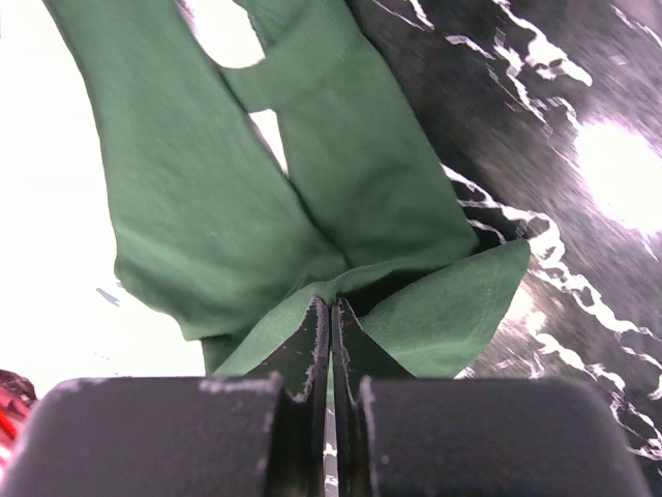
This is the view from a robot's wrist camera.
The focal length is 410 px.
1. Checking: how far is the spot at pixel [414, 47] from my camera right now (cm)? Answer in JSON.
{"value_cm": 18.4}
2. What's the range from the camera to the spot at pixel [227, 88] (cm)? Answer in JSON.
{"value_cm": 23.1}
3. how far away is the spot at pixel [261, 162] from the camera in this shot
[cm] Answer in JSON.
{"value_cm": 24.2}
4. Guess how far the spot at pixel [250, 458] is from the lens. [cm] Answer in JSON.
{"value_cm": 3.2}
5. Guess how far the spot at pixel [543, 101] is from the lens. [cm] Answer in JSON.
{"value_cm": 17.5}
